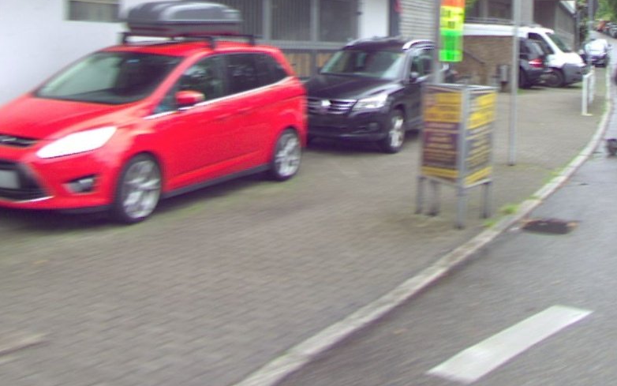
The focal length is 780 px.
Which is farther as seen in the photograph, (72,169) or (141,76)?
(141,76)

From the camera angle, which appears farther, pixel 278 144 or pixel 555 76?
pixel 555 76

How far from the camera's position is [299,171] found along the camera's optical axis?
33.5ft

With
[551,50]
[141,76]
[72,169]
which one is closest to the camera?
[72,169]

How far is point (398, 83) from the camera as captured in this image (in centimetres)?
1204

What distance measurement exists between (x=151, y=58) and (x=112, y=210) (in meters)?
1.96

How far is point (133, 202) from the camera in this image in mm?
7084

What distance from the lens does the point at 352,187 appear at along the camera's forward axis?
30.2ft

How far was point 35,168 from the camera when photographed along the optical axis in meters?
6.68

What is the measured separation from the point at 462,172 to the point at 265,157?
8.68 ft

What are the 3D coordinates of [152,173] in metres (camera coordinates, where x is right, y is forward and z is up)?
(-1.46, 7.44, 0.18)

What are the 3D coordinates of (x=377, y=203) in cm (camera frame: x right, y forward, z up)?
(73, 835, -9)

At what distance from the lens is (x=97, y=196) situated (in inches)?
269

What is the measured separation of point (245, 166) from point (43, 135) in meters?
2.62

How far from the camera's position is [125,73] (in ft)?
30.2

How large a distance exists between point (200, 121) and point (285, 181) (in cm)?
200

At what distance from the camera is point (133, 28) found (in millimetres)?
8395

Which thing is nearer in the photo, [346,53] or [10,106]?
[10,106]

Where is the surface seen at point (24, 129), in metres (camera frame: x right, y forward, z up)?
(-2.47, 6.88, 0.54)

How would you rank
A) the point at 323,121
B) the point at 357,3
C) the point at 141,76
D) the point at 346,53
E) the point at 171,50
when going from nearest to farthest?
the point at 171,50
the point at 141,76
the point at 323,121
the point at 346,53
the point at 357,3

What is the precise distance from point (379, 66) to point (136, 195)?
8.31 m

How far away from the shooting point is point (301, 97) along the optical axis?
987 centimetres

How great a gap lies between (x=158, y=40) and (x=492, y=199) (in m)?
4.13
